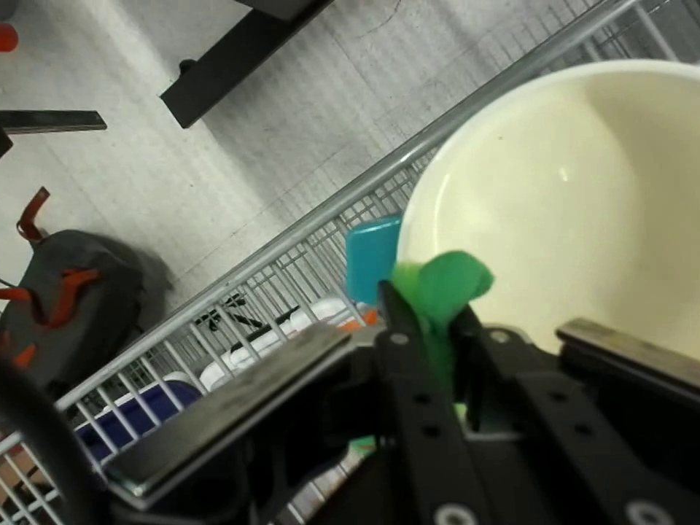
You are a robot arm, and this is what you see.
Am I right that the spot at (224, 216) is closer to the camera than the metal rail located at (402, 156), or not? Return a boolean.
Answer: false
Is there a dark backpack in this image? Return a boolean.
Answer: true
